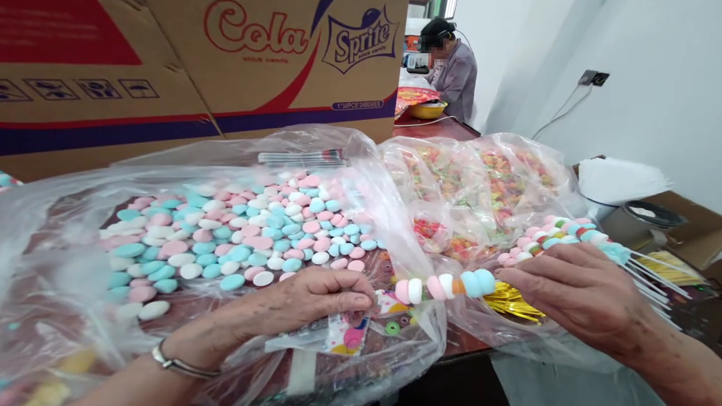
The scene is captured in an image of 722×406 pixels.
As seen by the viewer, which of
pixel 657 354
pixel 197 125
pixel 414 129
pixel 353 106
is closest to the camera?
pixel 657 354

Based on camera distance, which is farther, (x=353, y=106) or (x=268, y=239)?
(x=353, y=106)

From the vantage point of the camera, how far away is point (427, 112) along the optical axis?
3.238 ft

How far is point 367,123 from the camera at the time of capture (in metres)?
0.642

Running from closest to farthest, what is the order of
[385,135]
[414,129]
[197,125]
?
[197,125] < [385,135] < [414,129]

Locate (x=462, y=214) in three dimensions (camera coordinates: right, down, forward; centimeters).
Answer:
(18.1, 2.8, 38.7)

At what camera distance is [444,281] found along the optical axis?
200mm

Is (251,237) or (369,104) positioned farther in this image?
(369,104)

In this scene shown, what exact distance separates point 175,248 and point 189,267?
4.1 centimetres

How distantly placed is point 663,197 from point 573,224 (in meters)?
0.580

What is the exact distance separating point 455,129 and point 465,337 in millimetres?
1007

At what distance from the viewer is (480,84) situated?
6.104 feet

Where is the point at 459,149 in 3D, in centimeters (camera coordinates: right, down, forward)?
(23.7, -17.2, 52.1)

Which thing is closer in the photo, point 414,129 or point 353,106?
point 353,106

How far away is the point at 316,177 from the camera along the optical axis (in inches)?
17.31

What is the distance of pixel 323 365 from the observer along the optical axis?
267mm

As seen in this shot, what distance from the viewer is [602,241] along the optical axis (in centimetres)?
26.6

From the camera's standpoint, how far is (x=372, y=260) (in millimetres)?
384

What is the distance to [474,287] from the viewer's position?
0.607 feet

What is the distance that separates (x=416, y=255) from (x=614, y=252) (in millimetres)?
310

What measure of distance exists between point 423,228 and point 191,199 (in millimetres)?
368

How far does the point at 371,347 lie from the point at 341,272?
0.473ft

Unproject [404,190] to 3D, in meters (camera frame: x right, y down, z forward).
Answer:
(0.089, -0.032, 0.447)
